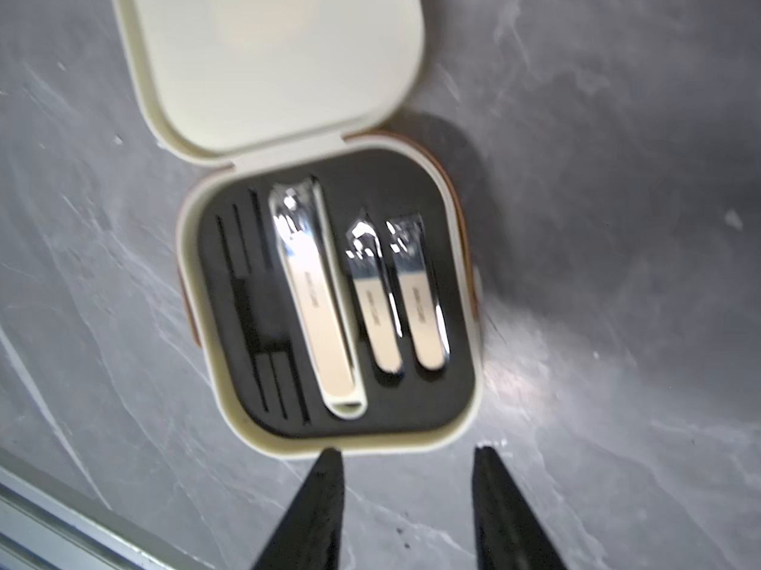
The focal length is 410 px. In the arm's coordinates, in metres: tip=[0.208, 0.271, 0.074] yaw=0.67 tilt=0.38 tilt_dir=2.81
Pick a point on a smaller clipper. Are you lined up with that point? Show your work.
Smaller clipper: pixel (424, 313)
Spot straight below the gripper: (420, 373)
Error right in the picture ≈ 0.001 m
Error up in the picture ≈ 0.022 m
Picture right, in the arm's axes = (cos(yaw), sin(yaw)) = (cos(0.67), sin(0.67)) = (0.784, 0.621)
Picture up, in the arm's axes = (-sin(yaw), cos(yaw)) = (-0.621, 0.784)
Move = error right · picture right + error up · picture up = 0.001 · (0.784, 0.621) + 0.022 · (-0.621, 0.784) = (-0.013, 0.018) m
Target = tip + move = (0.208, 0.271) + (-0.013, 0.018) = (0.195, 0.289) m
Distance to move = √((-0.013)² + 0.018²) = 0.022 m
Lined up (within 0.02 m)? 0.022 ≥ 0.02, so no
